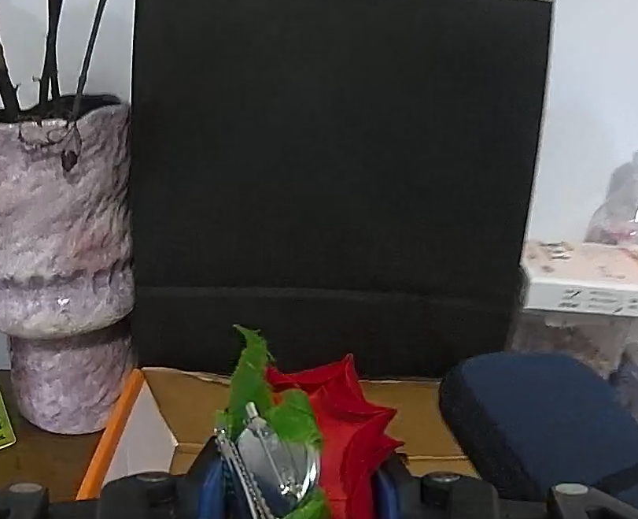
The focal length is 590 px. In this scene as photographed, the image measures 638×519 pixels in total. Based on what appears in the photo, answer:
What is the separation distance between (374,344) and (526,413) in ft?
0.74

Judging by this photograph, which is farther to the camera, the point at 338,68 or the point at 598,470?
the point at 338,68

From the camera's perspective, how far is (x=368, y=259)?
0.37 meters

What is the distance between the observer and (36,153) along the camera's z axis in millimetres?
320

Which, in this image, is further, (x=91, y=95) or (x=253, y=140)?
(x=91, y=95)

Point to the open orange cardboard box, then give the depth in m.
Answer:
(115,444), 0.312 m

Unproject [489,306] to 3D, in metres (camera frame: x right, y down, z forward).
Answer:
(0.114, 0.030, 0.381)

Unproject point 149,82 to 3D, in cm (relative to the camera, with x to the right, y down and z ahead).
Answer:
(-10.0, -10.7, 32.9)

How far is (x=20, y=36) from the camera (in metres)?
0.41

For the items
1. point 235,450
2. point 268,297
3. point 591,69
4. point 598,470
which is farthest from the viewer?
point 591,69

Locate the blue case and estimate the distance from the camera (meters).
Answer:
(547, 436), 0.159 meters

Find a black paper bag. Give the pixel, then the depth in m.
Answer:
[343,161], 0.350 m

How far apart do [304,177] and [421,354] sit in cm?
14.4

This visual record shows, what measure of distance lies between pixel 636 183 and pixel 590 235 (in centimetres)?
6.7

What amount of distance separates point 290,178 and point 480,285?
14.1 centimetres

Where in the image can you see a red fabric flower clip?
(304, 468)

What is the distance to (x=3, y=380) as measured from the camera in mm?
434

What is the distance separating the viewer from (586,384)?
184 millimetres

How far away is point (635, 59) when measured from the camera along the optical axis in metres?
0.44

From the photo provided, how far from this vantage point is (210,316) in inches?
14.94

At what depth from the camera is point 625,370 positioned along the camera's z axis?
453 mm
